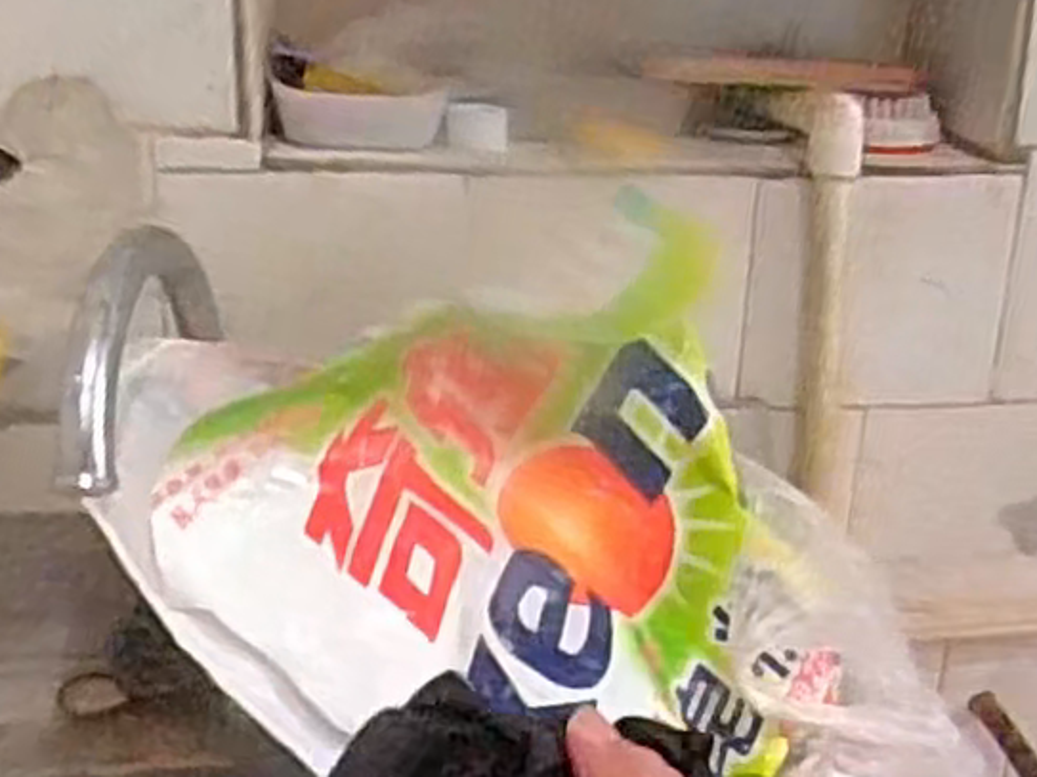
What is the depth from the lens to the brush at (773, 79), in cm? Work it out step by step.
Opposite edges: (647, 77), (933, 106)
True size across the view ≈ 16.2 cm
Apparent size = √((933 - 647)² + (106 - 77)²) = 287 px
Focal length ≈ 1350 px
Distance from the camera = focal length · true size / apparent size = 1350 · 16.2 / 287 = 76.2 cm
